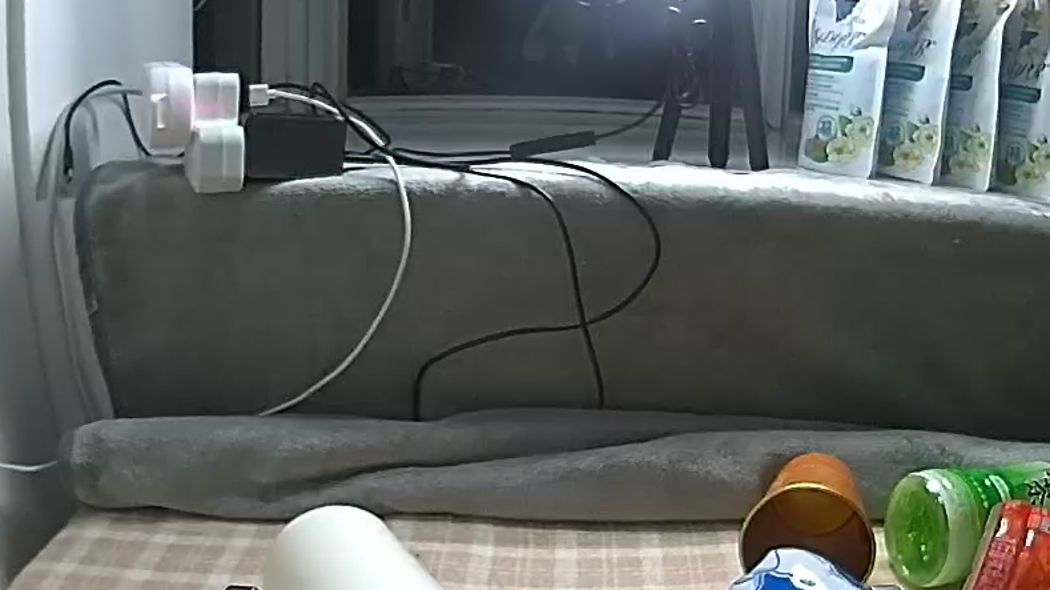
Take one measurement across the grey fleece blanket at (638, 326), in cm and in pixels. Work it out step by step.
Actual size ≈ 21.4 cm
Edge pixels: (625, 522), (650, 167)
Apparent size = sqrt((650 - 625)^2 + (522 - 167)^2) = 356 px
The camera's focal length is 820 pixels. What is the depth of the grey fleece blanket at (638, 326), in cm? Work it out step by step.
Distance from the camera = focal length * actual size / apparent size = 820 * 21.4 / 356 = 49.3 cm
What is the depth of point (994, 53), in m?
0.599
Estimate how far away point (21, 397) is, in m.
0.481
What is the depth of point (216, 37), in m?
0.999
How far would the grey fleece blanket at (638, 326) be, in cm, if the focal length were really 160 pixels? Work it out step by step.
Distance from the camera = focal length * actual size / apparent size = 160 * 21.4 / 356 = 9.6 cm
